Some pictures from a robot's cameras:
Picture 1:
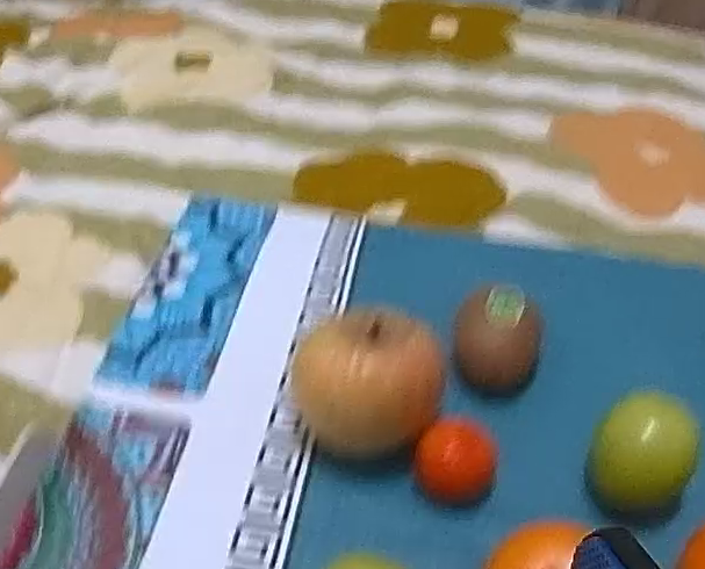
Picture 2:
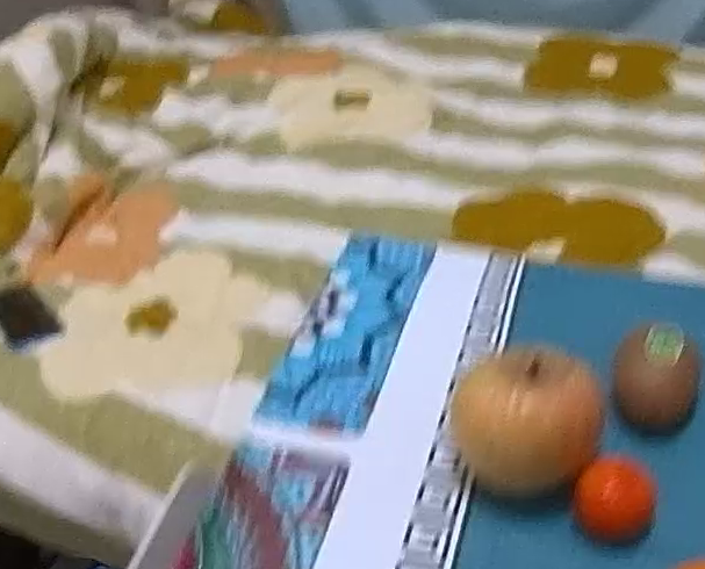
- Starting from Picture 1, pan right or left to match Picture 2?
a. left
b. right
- a. left
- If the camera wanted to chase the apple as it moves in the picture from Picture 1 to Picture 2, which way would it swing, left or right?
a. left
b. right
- b. right
